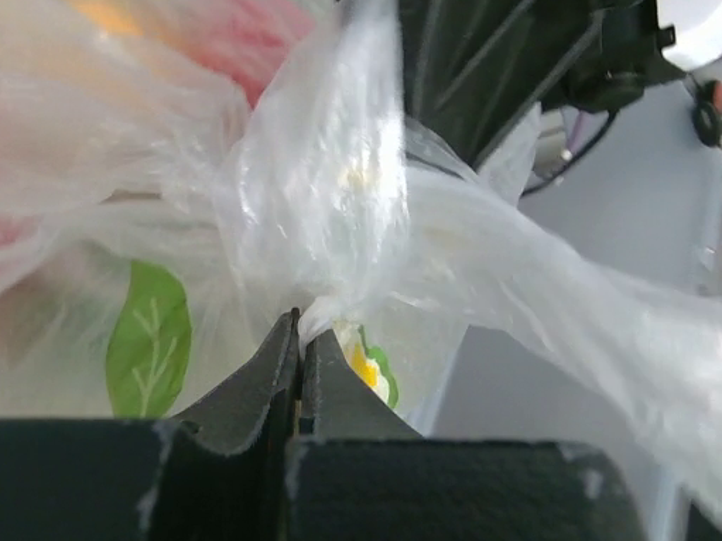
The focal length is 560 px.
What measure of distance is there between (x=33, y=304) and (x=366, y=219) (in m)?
0.200

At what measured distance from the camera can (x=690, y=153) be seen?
30.93 inches

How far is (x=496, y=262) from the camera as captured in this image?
145 millimetres

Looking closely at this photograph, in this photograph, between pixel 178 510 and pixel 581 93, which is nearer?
pixel 178 510

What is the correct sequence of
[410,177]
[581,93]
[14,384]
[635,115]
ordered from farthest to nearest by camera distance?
[635,115] → [581,93] → [14,384] → [410,177]

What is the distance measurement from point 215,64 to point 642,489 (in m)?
0.643

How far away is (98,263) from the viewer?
274mm

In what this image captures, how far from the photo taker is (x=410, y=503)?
3.1 cm

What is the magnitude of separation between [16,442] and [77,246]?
0.264 m

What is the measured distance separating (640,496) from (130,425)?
741 millimetres

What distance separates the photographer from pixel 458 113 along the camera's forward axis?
135mm

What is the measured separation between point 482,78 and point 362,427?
95 mm

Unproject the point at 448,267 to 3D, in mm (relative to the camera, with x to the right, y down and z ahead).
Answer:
(23, -1, 148)

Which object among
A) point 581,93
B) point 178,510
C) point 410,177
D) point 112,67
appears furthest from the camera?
point 581,93

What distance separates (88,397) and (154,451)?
26.9 cm

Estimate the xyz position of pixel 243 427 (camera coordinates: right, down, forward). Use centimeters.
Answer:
(-1.6, 2.2, 7.6)

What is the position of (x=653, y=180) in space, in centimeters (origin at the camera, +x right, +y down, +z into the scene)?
(36.4, -11.3, 70.5)

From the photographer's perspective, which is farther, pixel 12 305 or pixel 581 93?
pixel 581 93

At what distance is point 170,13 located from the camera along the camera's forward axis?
12.14 inches

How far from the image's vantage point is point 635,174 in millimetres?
672

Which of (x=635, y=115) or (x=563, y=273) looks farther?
(x=635, y=115)

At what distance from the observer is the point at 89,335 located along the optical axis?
270 mm

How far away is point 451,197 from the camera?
0.135 meters
